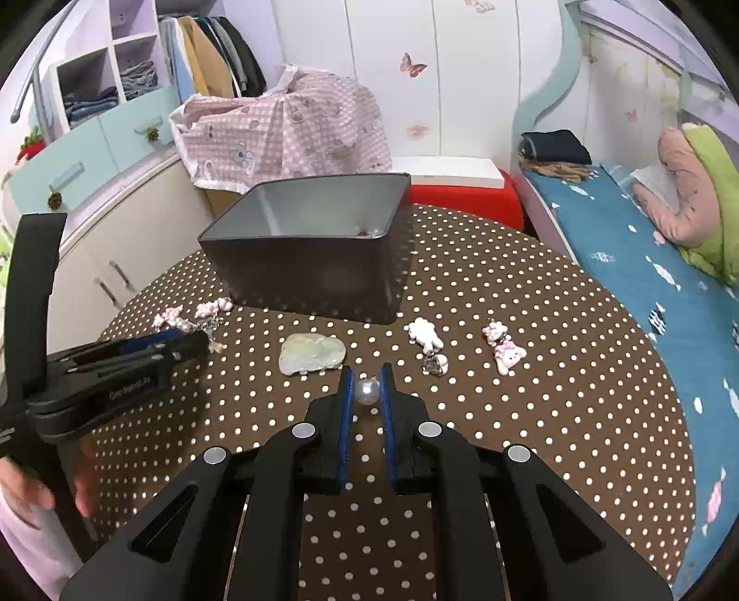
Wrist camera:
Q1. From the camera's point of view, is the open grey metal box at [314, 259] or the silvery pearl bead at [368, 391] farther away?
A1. the open grey metal box

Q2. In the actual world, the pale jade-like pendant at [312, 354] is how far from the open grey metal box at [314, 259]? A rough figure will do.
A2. roughly 6 cm

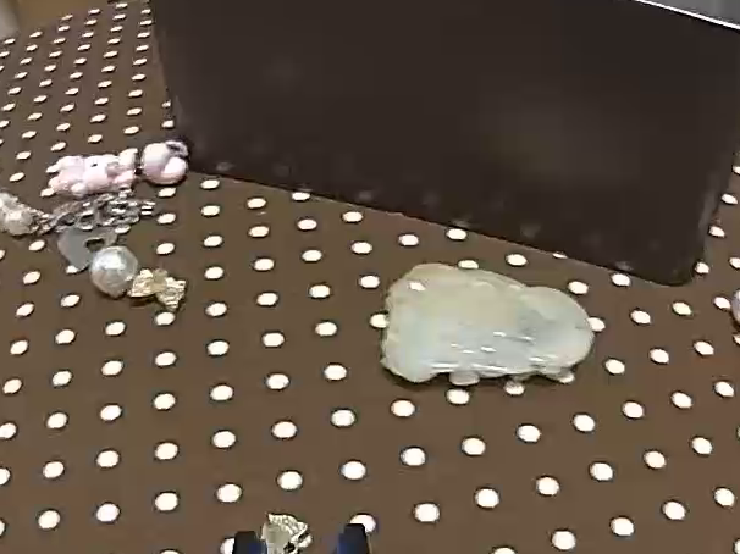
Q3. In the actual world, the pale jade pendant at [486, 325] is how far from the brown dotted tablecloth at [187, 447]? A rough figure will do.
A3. roughly 7 cm

